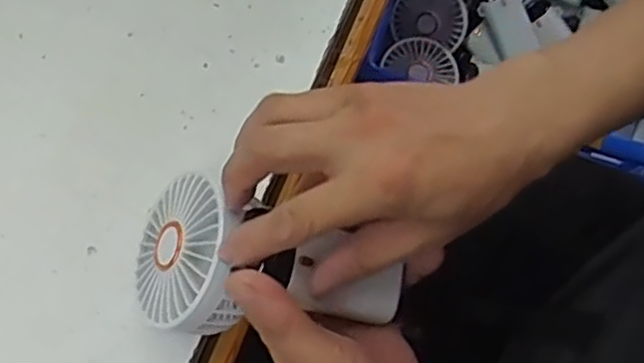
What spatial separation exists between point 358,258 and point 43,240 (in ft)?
0.734

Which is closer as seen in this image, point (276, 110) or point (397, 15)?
point (276, 110)

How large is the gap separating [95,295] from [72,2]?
205 mm

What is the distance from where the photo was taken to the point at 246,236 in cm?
30.3

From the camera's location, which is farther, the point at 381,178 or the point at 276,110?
the point at 276,110

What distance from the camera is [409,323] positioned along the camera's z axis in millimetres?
548

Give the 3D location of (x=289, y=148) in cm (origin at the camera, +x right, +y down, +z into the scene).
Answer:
(-1.4, -1.5, 29.6)

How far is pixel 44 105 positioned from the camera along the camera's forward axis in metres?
0.450

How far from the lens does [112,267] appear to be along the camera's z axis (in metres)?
0.422

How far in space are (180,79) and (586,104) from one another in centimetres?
25.9

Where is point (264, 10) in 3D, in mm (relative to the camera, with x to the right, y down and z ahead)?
(-39, -118, 462)

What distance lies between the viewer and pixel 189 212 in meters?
0.357

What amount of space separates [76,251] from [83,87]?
0.367 feet

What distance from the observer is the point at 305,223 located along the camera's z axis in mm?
290

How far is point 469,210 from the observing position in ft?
1.005

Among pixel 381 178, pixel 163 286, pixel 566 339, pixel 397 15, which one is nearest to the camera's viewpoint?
pixel 381 178

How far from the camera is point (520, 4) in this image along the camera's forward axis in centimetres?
78.6

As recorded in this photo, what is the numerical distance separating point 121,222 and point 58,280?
52mm

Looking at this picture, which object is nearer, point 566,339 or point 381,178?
point 381,178

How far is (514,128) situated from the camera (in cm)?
31.1

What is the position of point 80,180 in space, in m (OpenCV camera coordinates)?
(-0.158, -0.001, 0.438)

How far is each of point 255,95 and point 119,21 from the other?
11.0 cm

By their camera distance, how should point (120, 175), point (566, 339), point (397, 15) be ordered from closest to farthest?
1. point (120, 175)
2. point (566, 339)
3. point (397, 15)
